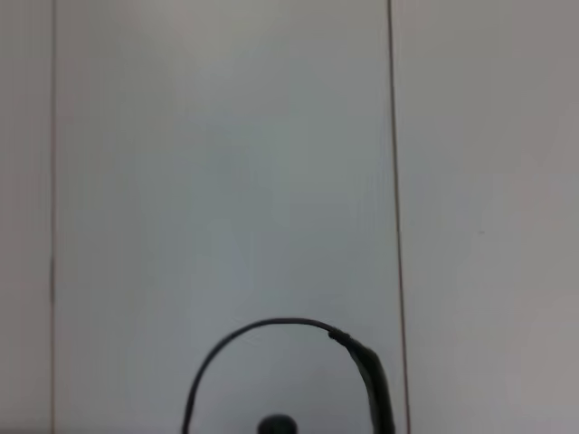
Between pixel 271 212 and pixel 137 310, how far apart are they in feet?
0.616

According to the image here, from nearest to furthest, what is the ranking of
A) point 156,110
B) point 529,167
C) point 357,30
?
1. point 529,167
2. point 357,30
3. point 156,110

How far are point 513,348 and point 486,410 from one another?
6.3cm

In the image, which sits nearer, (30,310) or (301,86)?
(301,86)

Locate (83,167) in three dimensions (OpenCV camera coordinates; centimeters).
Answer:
(-24.5, -5.9, 63.8)

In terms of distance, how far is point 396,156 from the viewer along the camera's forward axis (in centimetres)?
54.2

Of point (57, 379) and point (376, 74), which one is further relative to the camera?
point (57, 379)

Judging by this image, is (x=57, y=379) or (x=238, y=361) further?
(x=57, y=379)

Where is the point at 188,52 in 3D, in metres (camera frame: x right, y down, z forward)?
(-0.119, -0.184, 0.612)

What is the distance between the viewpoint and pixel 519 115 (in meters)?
0.514

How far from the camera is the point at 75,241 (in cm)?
63.5

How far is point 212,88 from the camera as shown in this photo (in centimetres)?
60.1

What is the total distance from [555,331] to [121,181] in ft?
1.543

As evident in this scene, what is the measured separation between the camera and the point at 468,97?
1.730 ft

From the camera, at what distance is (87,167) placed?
0.637m

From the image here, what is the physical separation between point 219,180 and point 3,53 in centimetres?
33.3

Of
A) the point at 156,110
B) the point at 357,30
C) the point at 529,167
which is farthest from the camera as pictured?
the point at 156,110

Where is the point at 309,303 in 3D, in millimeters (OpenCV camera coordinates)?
(14, 87, 556)

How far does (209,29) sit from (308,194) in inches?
8.57

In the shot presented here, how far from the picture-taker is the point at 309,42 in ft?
1.885

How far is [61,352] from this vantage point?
631mm

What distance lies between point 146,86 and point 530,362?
0.489 m

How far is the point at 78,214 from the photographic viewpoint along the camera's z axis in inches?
25.04
